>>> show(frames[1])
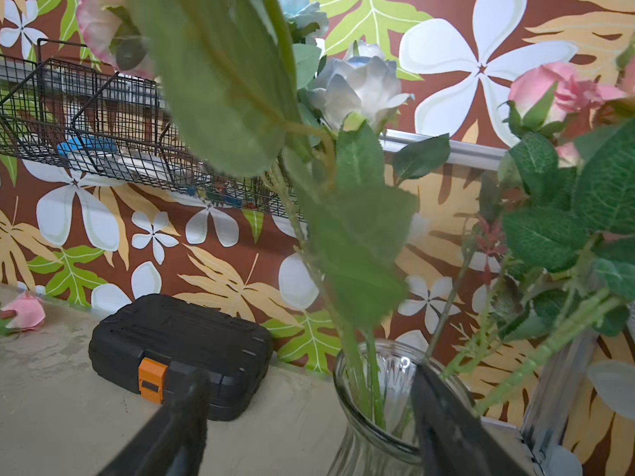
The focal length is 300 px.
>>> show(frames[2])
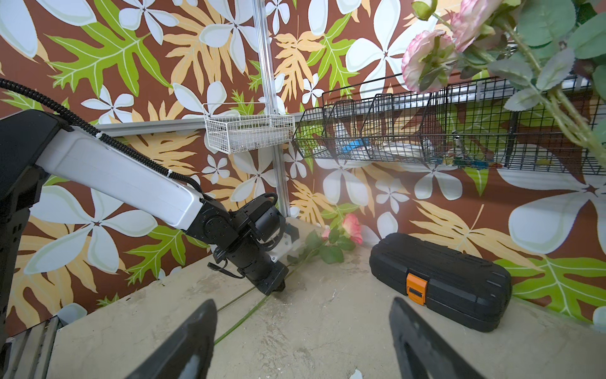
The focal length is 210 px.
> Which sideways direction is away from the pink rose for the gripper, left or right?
Left.
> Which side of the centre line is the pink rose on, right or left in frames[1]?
Right.
